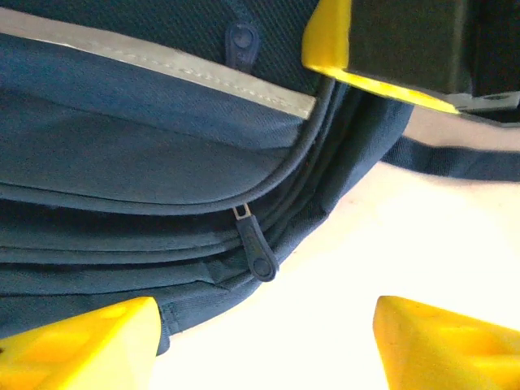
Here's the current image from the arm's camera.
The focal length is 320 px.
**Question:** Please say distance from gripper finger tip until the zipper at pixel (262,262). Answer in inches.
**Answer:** 1.8 in.

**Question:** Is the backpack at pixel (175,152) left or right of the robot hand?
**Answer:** Left.

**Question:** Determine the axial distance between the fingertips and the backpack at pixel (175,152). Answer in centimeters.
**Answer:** 4.7 cm.

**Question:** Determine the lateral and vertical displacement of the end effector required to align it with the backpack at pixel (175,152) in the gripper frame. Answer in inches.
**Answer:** Left by 1.4 in and up by 1.3 in.

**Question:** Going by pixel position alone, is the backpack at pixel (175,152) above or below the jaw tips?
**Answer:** Above.

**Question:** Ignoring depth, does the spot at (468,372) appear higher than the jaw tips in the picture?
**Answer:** No.

